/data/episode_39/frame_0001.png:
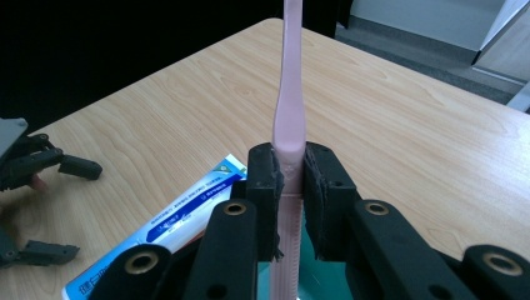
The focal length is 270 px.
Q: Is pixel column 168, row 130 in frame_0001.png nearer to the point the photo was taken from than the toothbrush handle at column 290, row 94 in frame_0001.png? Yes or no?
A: No
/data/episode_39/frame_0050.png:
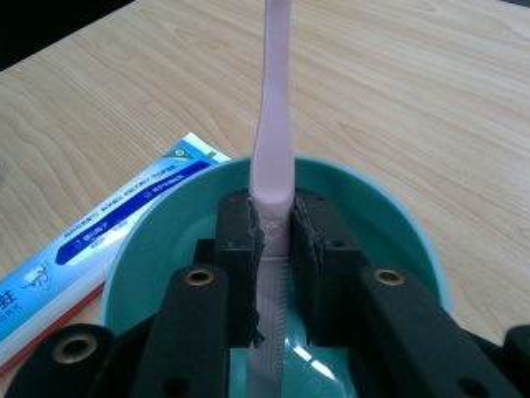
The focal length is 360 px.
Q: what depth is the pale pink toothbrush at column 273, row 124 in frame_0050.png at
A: It's 96 mm away.
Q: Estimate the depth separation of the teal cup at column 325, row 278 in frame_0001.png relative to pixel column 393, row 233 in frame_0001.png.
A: Around 132 mm, I think.
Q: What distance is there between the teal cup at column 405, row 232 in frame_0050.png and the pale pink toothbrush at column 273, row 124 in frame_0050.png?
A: Close to 48 mm.
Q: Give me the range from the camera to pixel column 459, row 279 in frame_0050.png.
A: Maybe 191 mm.
